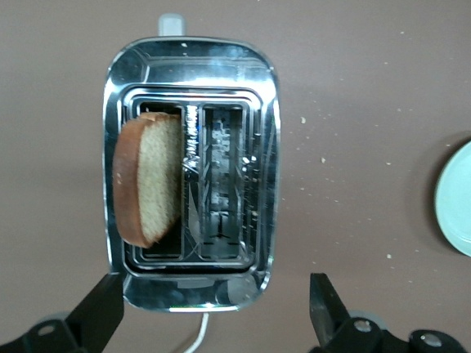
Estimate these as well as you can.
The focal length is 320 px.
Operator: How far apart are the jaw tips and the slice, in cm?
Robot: approximately 12.0 centimeters
